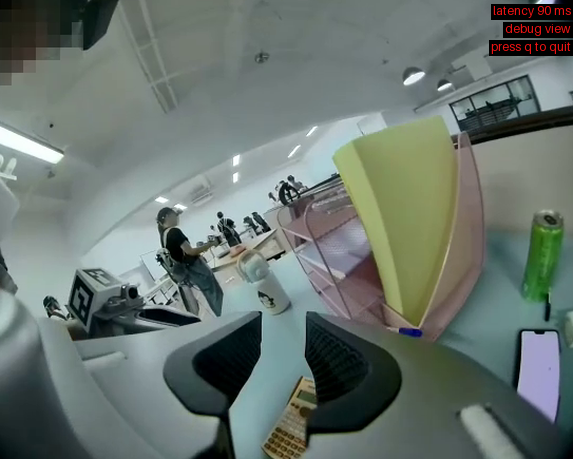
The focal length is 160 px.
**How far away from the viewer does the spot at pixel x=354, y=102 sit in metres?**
~3.13 meters

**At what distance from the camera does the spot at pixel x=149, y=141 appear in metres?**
~1.94 meters

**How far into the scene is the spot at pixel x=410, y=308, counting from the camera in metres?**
~0.19 meters

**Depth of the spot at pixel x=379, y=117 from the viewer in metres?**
~4.04 meters

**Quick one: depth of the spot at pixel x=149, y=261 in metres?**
~3.83 meters

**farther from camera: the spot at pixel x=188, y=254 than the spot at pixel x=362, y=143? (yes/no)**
yes

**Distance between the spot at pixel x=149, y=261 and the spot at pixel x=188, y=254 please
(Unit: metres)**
~3.98 meters

